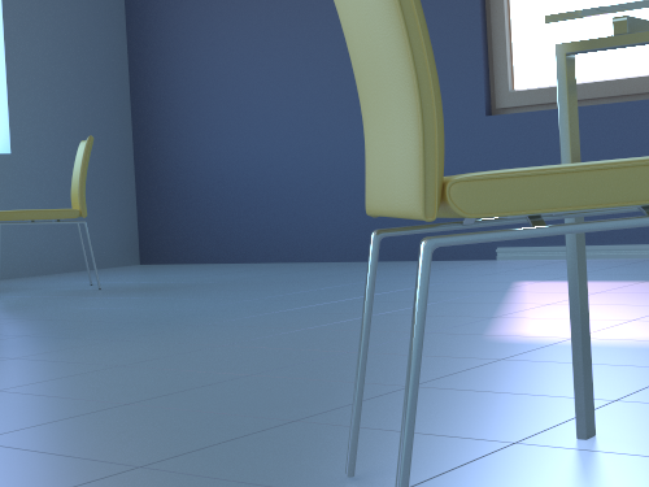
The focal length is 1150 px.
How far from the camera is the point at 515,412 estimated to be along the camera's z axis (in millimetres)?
1868

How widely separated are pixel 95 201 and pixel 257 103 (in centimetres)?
121

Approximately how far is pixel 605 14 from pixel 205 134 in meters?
5.41

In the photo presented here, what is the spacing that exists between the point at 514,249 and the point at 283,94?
5.39ft

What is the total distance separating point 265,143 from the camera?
6.58 m

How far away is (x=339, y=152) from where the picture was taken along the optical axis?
20.6ft

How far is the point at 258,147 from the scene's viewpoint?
21.7 ft

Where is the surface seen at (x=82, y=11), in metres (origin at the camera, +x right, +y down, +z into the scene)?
(-1.47, -1.42, 6.89)

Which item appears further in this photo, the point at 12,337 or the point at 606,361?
the point at 12,337

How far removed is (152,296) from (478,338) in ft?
6.83

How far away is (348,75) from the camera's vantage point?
20.4ft

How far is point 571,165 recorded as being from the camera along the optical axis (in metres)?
1.13

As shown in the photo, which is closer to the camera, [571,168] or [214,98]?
[571,168]

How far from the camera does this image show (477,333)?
2.91 metres

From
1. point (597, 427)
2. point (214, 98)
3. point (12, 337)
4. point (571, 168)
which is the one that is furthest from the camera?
point (214, 98)

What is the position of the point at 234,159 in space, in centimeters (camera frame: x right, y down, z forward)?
(-53, -50, 673)

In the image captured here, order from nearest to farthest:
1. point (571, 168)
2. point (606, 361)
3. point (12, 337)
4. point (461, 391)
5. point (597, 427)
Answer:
1. point (571, 168)
2. point (597, 427)
3. point (461, 391)
4. point (606, 361)
5. point (12, 337)

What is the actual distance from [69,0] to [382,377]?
5113 millimetres

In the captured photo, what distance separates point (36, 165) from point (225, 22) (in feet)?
4.53

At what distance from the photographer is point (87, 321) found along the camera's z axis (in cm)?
371

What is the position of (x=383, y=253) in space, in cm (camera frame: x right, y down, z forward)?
(31, 5, 616)

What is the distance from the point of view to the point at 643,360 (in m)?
2.34

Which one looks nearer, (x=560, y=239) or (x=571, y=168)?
(x=571, y=168)
